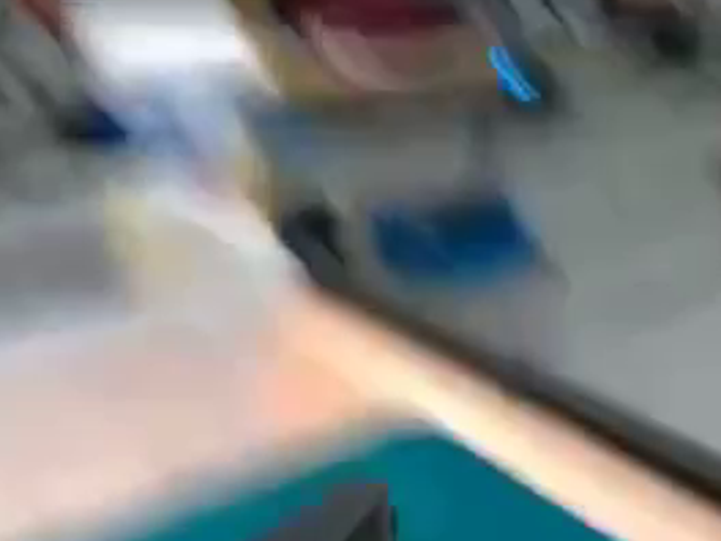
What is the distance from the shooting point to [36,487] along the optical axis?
0.415 metres

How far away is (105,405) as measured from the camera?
47.4 centimetres

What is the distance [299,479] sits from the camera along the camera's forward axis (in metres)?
0.339

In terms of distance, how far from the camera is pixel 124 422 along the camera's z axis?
1.512ft

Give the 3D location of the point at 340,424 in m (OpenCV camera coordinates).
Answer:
(-0.009, 0.079, 0.452)

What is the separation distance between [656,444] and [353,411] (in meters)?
0.158

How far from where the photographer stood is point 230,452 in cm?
43.5

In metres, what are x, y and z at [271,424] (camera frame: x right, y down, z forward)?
(-0.043, 0.078, 0.454)

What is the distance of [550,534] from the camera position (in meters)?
0.308

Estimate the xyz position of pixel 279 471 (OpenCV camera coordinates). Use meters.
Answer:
(-0.029, 0.076, 0.336)

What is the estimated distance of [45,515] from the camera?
1.302 feet

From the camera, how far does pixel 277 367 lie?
0.503m

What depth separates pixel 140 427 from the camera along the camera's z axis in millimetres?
456
